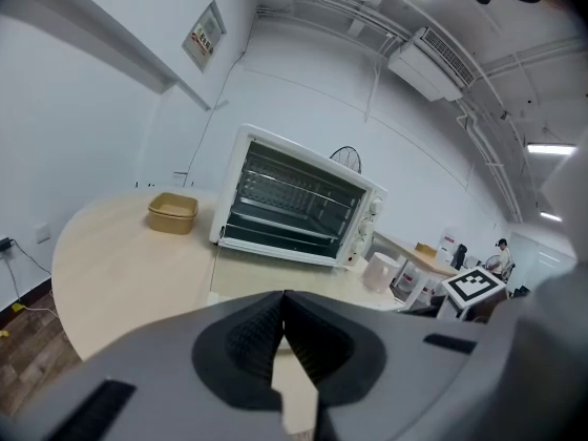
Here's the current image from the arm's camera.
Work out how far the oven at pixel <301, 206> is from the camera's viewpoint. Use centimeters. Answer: 61.3 cm
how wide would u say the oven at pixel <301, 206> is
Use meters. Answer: 0.247 m
